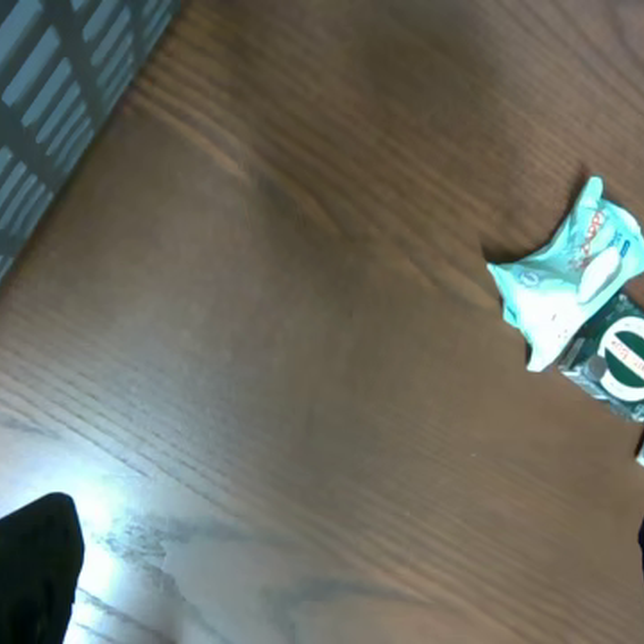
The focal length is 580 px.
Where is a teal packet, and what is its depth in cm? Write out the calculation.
Pixel: (560, 283)
Edges: (508, 323), (633, 218)
Span in the image = sqrt((633 - 508)**2 + (323 - 218)**2) = 163 px
True span ~ 10.9 cm
Depth = focal length * true span / span in the image = 580 * 10.9 / 163 = 38.8 cm
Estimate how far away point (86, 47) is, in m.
0.234
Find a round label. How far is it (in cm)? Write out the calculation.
Pixel: (632, 346)
Edges: (633, 317), (633, 401)
Span in the image = 401 - 317 = 84 px
True span ~ 5.6 cm
Depth = focal length * true span / span in the image = 580 * 5.6 / 84 = 38.7 cm
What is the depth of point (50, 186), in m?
0.295
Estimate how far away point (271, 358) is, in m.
0.353
